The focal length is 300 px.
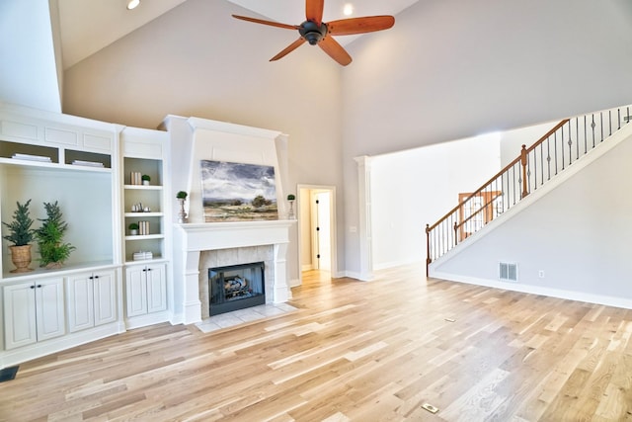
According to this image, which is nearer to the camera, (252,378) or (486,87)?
(252,378)

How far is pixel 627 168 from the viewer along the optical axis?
4.68 metres

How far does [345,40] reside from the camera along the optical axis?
6.95m

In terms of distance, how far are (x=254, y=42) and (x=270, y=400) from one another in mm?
6093

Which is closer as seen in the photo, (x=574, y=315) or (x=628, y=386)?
(x=628, y=386)

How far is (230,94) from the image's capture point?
566 centimetres

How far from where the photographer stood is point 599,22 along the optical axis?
3.86 meters

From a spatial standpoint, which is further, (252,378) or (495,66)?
(495,66)

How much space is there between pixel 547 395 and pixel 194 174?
4806 millimetres

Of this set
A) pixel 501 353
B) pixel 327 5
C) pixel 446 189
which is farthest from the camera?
pixel 446 189

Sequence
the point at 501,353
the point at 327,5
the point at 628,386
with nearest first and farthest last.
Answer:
the point at 628,386
the point at 501,353
the point at 327,5

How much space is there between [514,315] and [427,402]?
2.81 metres

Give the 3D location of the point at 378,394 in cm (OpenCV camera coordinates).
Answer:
(54, 159, 258)

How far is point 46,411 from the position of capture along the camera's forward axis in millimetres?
2453

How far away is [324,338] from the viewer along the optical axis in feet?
12.3

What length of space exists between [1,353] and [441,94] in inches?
280

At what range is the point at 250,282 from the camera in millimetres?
5324

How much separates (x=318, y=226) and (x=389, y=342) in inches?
185

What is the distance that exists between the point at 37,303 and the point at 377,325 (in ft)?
13.6

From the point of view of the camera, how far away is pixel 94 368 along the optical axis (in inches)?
125

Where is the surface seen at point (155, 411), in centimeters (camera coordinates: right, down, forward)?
(-131, 163, 242)

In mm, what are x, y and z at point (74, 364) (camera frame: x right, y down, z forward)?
(-2644, 1676, 3256)

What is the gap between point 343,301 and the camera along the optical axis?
5238 millimetres
